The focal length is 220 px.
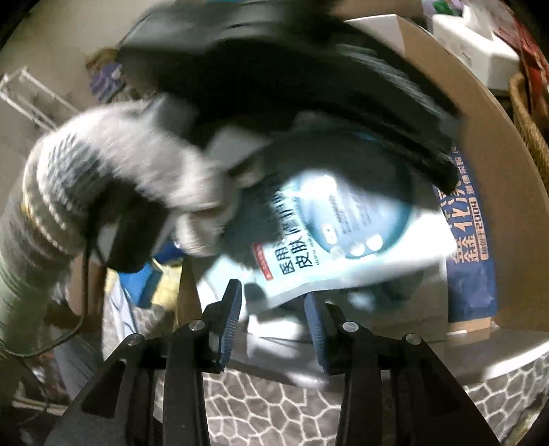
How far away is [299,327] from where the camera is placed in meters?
0.158

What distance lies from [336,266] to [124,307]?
1.406 ft

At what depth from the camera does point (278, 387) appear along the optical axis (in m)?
0.163

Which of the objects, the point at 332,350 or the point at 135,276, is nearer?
the point at 332,350

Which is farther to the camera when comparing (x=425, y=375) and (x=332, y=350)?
(x=332, y=350)

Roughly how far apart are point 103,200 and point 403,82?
13.1 cm

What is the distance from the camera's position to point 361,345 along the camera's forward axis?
6.1 centimetres

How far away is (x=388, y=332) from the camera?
121 mm

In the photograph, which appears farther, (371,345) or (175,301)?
(175,301)

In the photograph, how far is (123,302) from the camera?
1.135 ft

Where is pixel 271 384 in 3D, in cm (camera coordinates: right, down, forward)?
(-0.2, 15.7, 16.7)

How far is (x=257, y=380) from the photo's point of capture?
0.175 meters

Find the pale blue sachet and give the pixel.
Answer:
[332,237]

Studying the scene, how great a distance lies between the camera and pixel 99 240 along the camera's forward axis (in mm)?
86

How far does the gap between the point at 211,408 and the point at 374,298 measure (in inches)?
9.00

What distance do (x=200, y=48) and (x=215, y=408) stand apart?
304 millimetres

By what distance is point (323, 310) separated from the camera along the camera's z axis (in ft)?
0.290

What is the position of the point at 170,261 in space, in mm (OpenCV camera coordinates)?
(-152, 56, 286)
